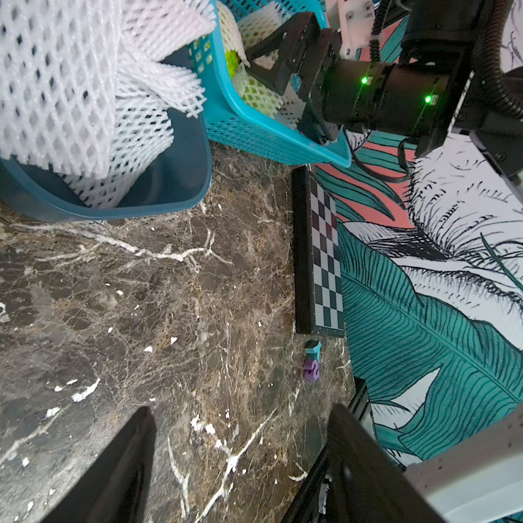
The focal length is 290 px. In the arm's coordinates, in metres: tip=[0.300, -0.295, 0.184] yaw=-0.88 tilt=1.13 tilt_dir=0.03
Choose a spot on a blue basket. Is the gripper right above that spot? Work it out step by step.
Blue basket: pixel (239, 126)
Spot straight below the gripper: (37, 390)
Error right in the image: about 0.101 m
Error up in the image: about 0.220 m
Image right, in the arm's axes = (cos(yaw), sin(yaw)) = (cos(-0.88), sin(-0.88)) = (0.637, -0.771)
Image up, in the arm's axes = (-sin(yaw), cos(yaw)) = (0.771, 0.637)
Move = error right * image right + error up * image up = 0.101 * (0.637, -0.771) + 0.220 * (0.771, 0.637) = (0.234, 0.062) m
New position = tip + move = (0.300, -0.295) + (0.234, 0.062) = (0.534, -0.233) m
Distance to move = sqrt(0.234^2 + 0.062^2) = 0.242 m
Lined up (within 0.02 m)? 0.242 >= 0.02, so no
